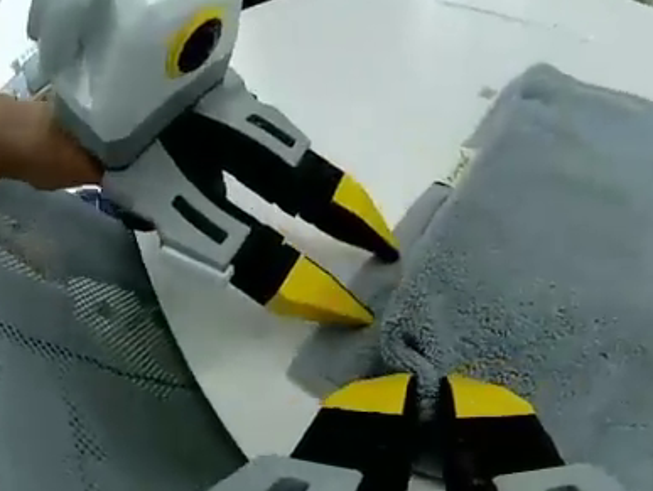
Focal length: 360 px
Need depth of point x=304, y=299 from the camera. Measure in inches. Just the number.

5.8

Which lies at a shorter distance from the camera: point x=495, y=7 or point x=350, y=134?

point x=350, y=134

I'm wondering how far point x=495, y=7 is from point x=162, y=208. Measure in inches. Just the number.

24.2

